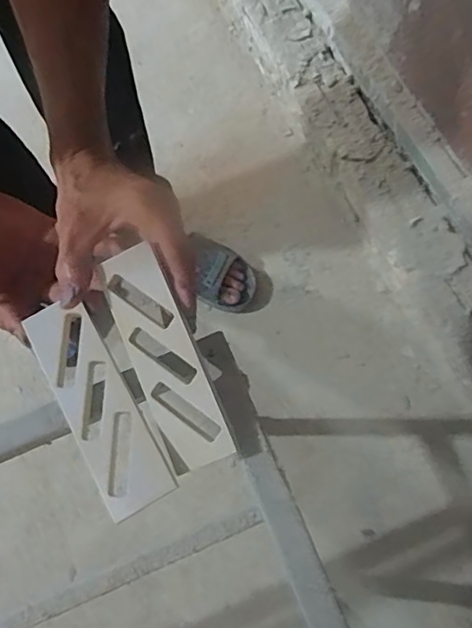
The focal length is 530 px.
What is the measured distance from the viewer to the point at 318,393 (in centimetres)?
79.8

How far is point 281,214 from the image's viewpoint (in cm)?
91.7

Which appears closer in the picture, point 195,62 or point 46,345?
point 46,345

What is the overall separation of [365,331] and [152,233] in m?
0.581

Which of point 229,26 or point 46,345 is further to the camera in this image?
point 229,26

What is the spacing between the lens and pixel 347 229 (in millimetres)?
889

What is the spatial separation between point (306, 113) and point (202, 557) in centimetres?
72.7

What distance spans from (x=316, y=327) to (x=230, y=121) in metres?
0.449

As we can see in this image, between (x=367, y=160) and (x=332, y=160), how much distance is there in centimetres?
6.9

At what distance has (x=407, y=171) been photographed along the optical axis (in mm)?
826

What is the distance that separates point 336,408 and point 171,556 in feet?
1.139

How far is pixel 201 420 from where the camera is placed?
1.018 ft

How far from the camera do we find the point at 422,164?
738 mm

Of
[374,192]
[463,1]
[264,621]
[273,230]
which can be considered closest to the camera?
[463,1]

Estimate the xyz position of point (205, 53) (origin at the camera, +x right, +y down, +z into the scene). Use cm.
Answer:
(-6.3, -53.4, 107.3)

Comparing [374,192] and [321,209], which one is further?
[321,209]

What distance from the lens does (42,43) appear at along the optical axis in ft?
1.143

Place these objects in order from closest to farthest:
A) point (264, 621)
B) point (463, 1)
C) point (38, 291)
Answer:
1. point (38, 291)
2. point (463, 1)
3. point (264, 621)

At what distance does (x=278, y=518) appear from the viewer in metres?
0.299

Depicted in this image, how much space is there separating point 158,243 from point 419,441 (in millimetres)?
591

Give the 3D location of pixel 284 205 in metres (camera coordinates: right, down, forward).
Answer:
(0.085, -0.191, 0.925)

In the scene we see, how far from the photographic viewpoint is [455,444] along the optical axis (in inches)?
29.91

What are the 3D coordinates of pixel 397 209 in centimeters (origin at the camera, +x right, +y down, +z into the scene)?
(24.4, -15.9, 79.6)
